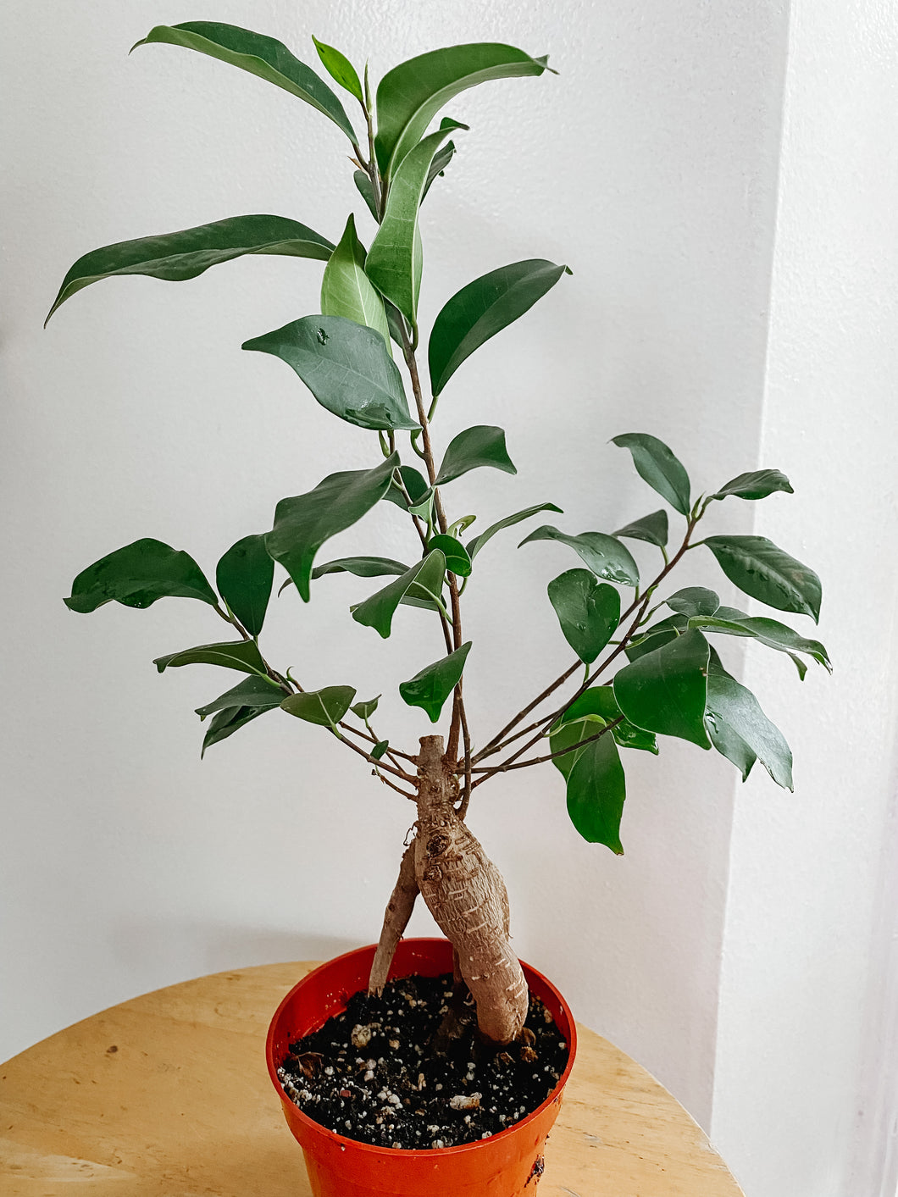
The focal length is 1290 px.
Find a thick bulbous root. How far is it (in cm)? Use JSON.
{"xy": [457, 901], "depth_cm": 51.9}
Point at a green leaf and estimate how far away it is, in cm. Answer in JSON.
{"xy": [193, 252], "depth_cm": 45.8}
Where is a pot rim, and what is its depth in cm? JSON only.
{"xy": [413, 1149], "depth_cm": 49.4}
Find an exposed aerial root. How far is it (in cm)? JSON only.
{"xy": [394, 921], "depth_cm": 56.1}
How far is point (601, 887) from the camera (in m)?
0.696
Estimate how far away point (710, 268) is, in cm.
61.0
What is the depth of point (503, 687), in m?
0.682
